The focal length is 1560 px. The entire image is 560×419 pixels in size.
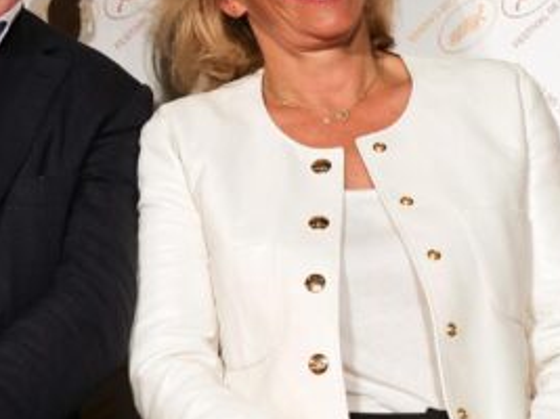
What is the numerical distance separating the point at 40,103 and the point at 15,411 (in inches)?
21.6

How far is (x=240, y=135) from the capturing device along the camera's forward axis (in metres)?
2.48

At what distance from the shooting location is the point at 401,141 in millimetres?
2434

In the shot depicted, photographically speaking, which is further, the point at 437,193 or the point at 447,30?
the point at 447,30

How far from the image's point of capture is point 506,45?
9.92 feet

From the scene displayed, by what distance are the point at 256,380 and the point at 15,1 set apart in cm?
76

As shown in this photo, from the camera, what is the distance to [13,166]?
2349 millimetres

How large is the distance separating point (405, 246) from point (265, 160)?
275 mm

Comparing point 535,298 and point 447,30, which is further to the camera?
point 447,30

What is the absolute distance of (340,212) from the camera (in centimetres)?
233

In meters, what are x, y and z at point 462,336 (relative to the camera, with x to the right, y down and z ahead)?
(0.26, 0.18, 2.26)

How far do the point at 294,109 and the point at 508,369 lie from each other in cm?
58

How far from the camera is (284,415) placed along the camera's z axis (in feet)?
7.33

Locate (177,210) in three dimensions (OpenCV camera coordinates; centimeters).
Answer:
(-16, 0, 242)

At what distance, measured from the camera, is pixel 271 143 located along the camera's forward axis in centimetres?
246

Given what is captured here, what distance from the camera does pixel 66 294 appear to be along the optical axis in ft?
7.45

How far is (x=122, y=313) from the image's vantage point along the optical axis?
232 centimetres

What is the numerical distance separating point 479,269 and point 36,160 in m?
0.69

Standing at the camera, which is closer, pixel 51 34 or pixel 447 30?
pixel 51 34

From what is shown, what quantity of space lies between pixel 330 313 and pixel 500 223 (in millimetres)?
318

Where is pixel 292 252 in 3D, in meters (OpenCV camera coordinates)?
(0.02, 0.06, 2.31)
